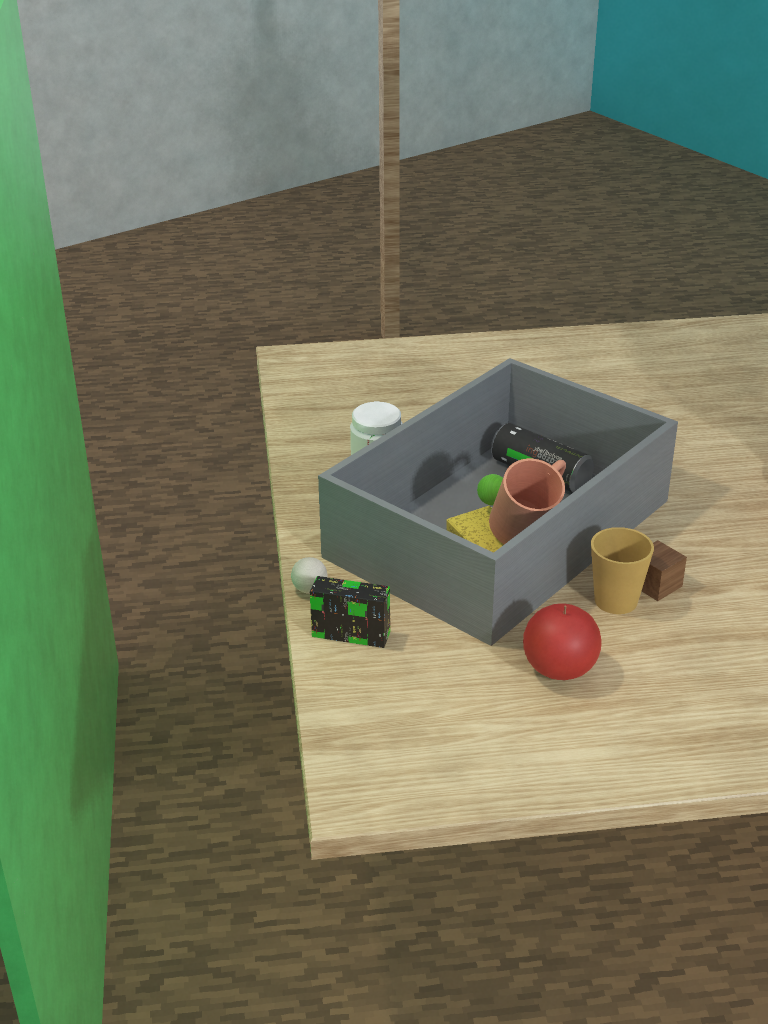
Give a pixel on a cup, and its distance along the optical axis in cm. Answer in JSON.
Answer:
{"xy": [619, 568], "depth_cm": 153.5}

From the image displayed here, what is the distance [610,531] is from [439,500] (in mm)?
271

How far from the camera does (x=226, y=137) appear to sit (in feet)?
13.627

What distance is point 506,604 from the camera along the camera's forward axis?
1.529 m

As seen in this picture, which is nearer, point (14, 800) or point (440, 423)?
point (14, 800)

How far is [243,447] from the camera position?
308.7cm

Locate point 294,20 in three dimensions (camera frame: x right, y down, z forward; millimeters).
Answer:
(-269, -1475, 4103)

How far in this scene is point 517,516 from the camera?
1.583 m

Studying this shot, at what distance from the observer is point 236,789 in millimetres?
2221

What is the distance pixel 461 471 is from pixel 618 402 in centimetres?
23.0

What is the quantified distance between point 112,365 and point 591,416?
1.897 metres

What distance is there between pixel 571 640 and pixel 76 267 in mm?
2798

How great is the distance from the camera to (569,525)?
1.578 m

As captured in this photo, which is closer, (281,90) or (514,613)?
(514,613)

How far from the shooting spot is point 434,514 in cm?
174.8

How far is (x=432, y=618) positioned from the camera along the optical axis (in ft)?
5.183

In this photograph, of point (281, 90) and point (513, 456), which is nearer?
point (513, 456)

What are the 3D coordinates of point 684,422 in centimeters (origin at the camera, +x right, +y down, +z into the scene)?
(42.6, -12.7, 193.8)

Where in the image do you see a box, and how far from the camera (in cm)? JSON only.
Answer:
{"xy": [350, 611], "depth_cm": 151.8}
